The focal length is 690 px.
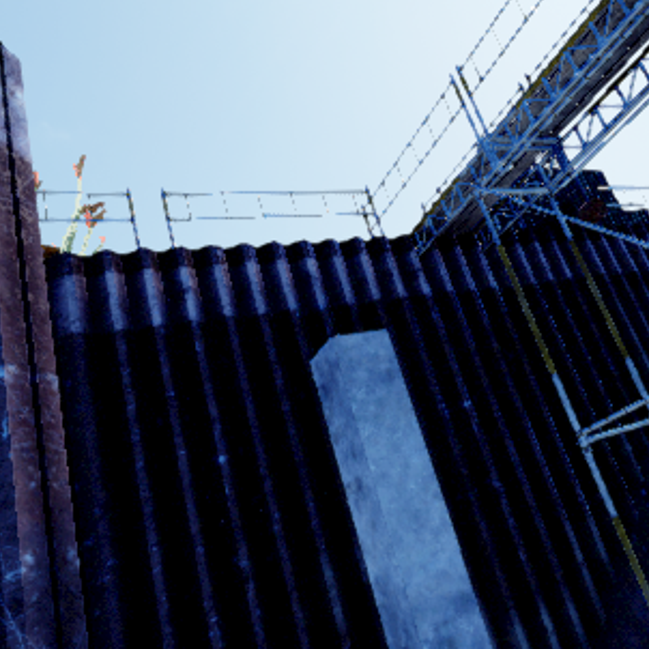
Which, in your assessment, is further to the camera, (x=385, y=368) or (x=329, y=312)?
(x=329, y=312)

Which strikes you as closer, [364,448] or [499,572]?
[364,448]

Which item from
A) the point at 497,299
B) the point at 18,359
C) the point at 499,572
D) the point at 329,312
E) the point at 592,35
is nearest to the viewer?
the point at 18,359

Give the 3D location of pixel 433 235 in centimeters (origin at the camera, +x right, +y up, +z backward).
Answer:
(209, 171, -1268)

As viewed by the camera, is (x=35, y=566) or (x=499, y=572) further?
(x=499, y=572)

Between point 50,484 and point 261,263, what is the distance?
6436mm

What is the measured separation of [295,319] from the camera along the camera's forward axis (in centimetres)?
1083

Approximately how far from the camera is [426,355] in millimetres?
11383

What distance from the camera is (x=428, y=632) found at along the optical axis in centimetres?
572

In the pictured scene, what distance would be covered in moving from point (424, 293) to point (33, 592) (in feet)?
27.0

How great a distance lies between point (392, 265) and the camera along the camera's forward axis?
11916 mm

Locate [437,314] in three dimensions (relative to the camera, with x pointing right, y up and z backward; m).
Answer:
(2.00, 0.20, -11.79)

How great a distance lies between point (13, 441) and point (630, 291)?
1230 centimetres

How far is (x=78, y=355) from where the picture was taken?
9542 mm

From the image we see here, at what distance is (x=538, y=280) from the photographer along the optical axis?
1319cm

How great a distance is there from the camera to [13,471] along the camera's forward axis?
4966mm

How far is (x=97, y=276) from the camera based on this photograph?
10176 millimetres

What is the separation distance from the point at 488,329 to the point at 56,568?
28.2 ft

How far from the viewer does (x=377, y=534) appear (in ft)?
20.2

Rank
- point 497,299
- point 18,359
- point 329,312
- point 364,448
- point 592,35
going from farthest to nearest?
point 497,299 > point 329,312 > point 592,35 > point 364,448 > point 18,359

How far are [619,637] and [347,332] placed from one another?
19.8 feet

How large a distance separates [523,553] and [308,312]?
4902 mm

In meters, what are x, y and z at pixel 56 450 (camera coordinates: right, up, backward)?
(-1.84, -0.85, -5.37)
